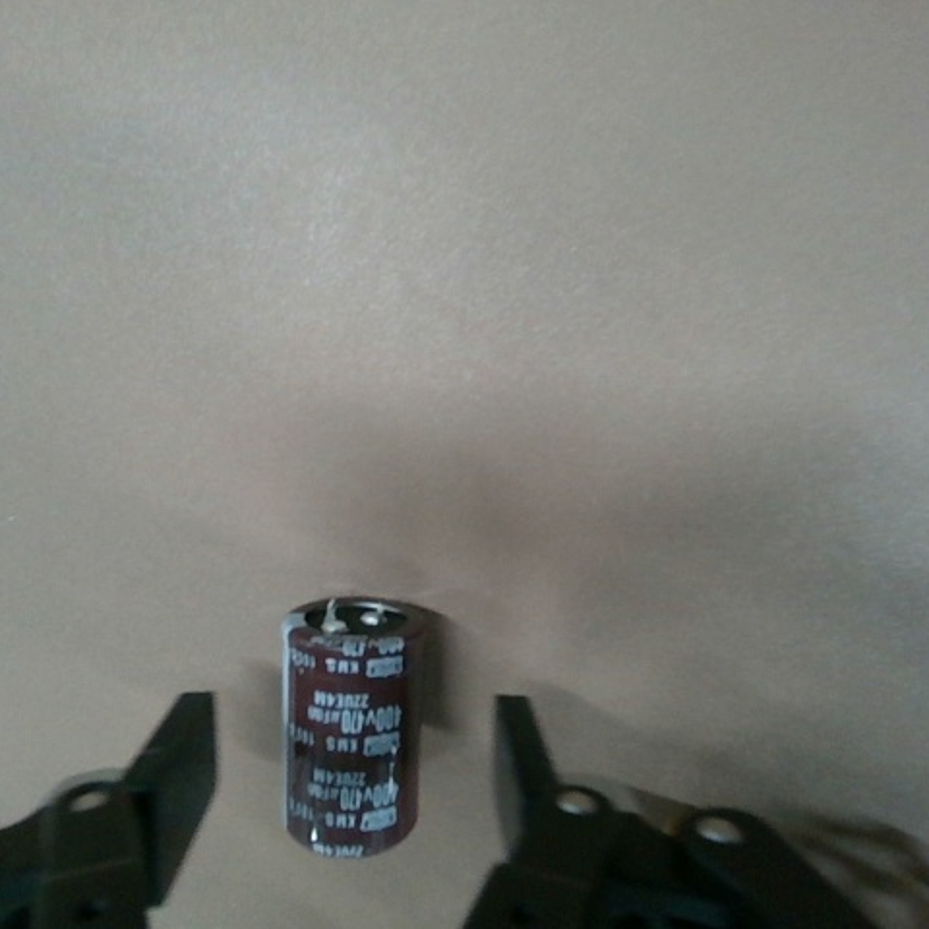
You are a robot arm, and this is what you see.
Operator: how big is the capacitor at <351, 697> lengthwise
Robot: about 5.2 cm
Operator: What's the grasp width for the capacitor at <351, 697>?
Robot: about 2.7 cm
